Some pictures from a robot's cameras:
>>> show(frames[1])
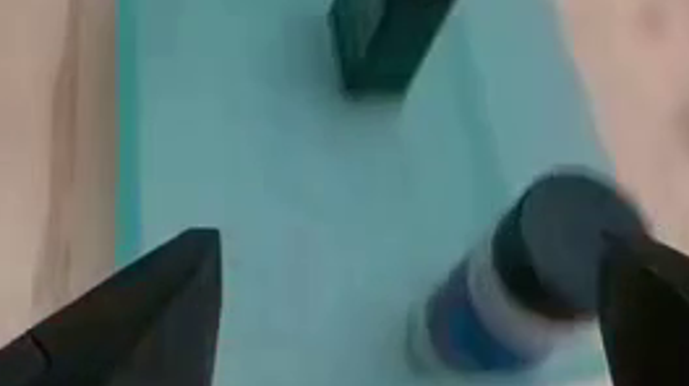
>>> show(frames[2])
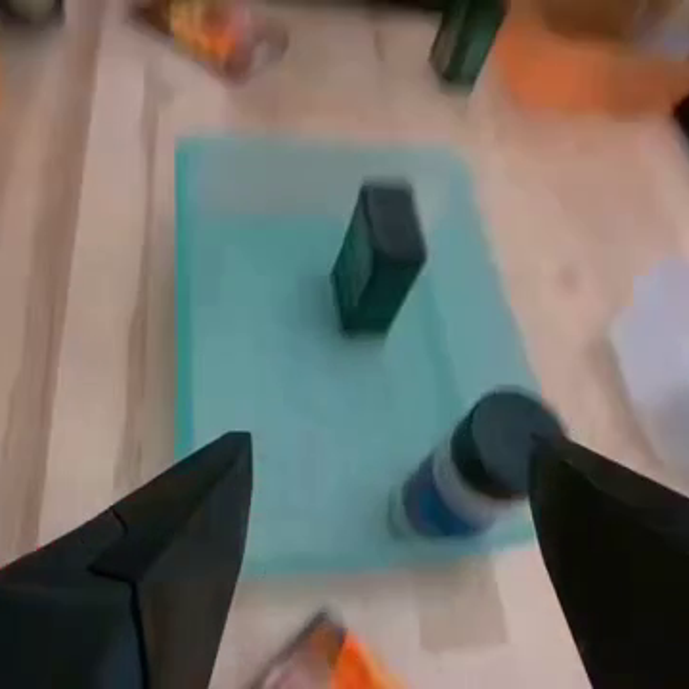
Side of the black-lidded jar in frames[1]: right.
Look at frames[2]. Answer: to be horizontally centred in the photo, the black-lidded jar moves left.
